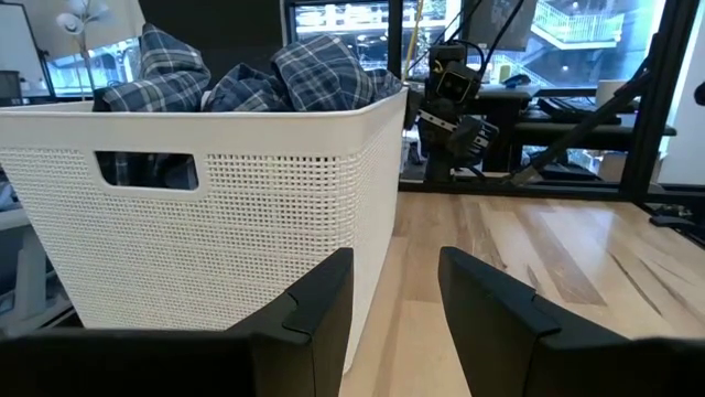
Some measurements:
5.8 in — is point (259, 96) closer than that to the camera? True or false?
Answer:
false
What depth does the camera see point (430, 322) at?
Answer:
about 39 cm
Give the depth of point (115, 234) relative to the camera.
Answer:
about 26 cm
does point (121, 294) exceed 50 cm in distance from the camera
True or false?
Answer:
false
